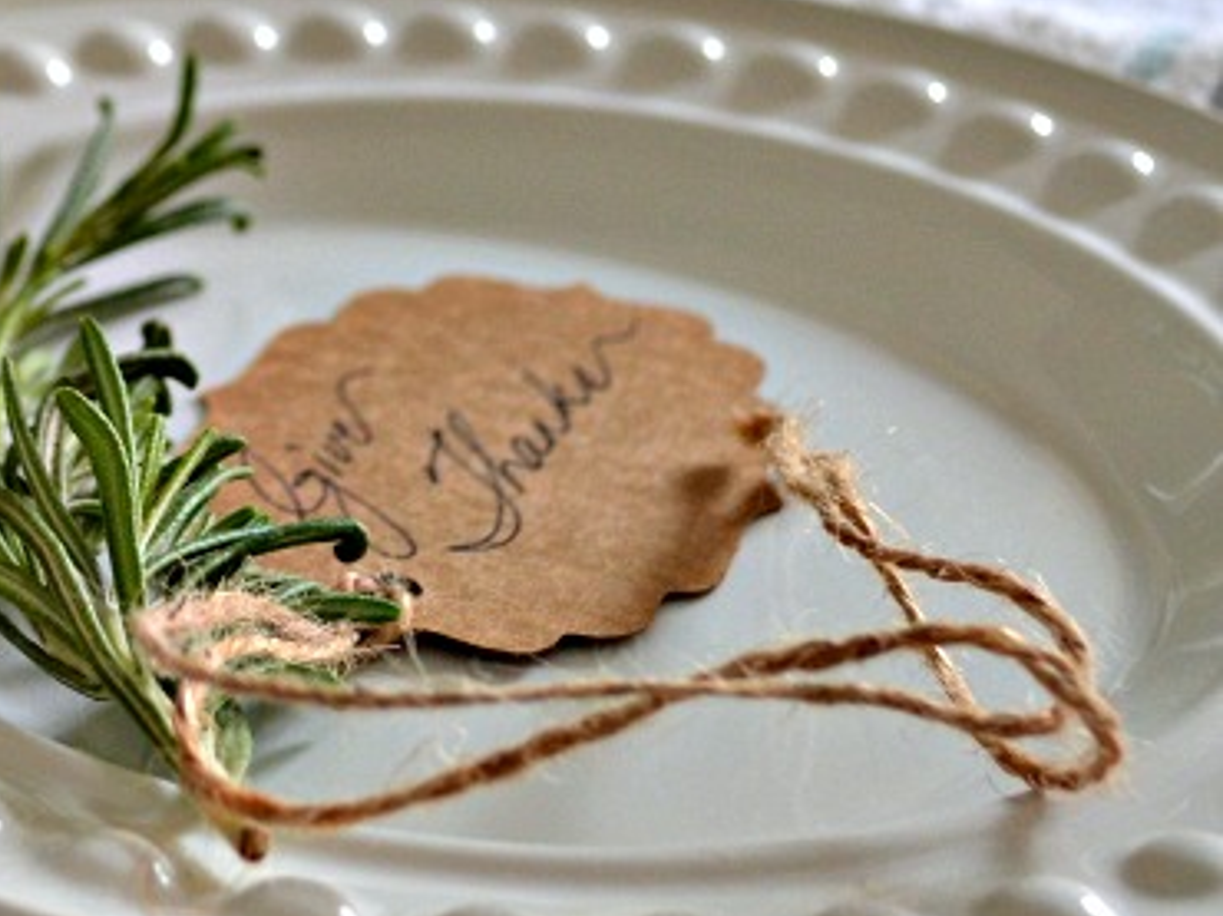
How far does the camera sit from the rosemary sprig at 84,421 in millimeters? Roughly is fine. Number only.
663

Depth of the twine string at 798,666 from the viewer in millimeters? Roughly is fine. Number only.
634

